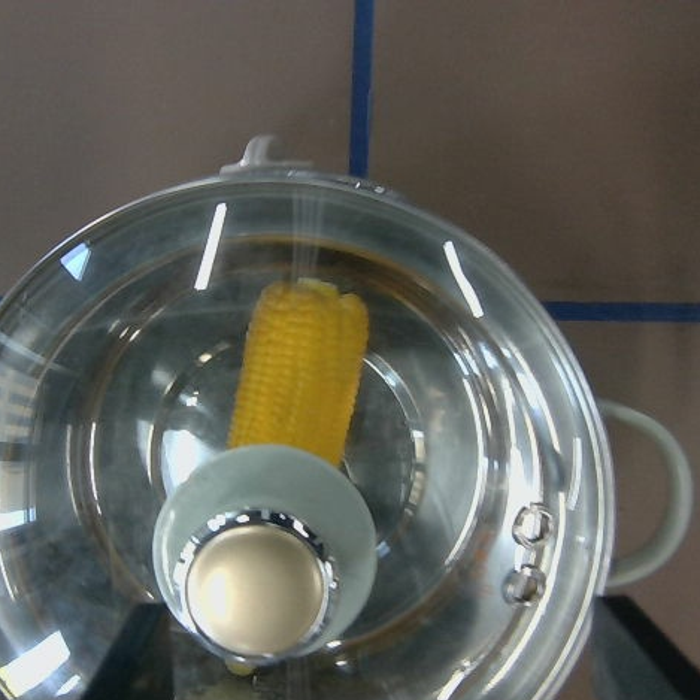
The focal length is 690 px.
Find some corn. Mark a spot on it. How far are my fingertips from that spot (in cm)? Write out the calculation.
Where the fingertips would meet: at (376, 612), depth ≈ 16.0 cm
Corn: at (306, 344), depth ≈ 27.4 cm
Forward = object depth - fingertip depth = 27.4 - 16.0 = 11.4 cm
Right of the fingertips ≈ -2.0 cm
Down from the fingertips ≈ -6.4 cm
Straight-line distance = √(forward² + right² + down²) = √(11.4² + (-2.0)² + (-6.4)²) = 13.2 cm
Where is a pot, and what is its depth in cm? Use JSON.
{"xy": [412, 567], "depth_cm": 32.8}
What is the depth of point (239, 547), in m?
0.18
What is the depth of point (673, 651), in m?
0.12
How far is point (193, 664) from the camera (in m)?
0.30
